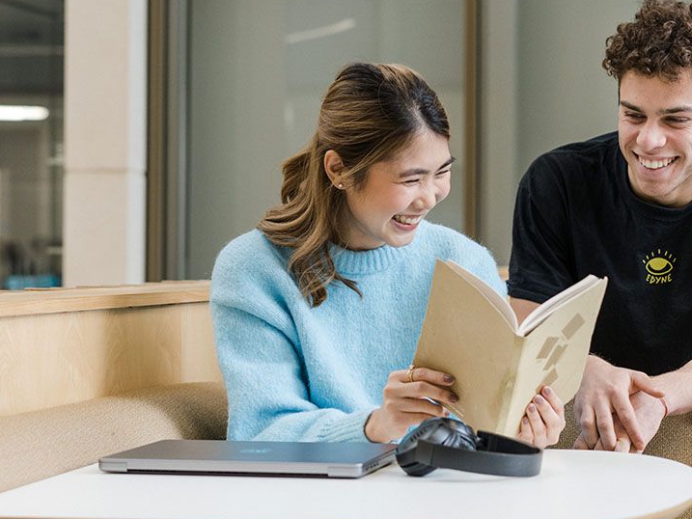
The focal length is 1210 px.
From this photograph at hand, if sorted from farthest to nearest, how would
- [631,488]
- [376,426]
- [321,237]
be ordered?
[321,237] > [376,426] > [631,488]

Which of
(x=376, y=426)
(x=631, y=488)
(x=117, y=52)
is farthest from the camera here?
(x=117, y=52)

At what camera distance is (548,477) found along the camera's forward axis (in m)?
1.66

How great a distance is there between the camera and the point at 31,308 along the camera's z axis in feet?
6.97

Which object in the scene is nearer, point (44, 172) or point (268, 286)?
point (268, 286)

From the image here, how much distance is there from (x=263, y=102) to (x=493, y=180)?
108 centimetres

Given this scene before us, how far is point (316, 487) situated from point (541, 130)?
142 inches

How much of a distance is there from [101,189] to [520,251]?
9.75 ft

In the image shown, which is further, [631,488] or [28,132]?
[28,132]

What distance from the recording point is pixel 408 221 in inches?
88.0

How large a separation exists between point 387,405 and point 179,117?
140 inches

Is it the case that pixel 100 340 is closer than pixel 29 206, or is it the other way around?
pixel 100 340

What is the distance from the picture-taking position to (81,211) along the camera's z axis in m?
5.08

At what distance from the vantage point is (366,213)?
2.25m

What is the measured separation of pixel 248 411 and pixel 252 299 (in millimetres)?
208

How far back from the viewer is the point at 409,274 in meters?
2.40

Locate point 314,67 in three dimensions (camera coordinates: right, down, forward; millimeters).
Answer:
(-138, -832, 5234)

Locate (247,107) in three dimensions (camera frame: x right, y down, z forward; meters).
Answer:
(-0.43, -0.66, 5.28)

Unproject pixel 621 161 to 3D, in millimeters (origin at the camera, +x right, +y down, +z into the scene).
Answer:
(554, -197, 2458)

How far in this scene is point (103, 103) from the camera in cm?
507

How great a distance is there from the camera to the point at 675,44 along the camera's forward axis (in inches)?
88.1

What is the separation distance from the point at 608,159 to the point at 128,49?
3.03 m

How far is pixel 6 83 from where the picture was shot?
5.59m
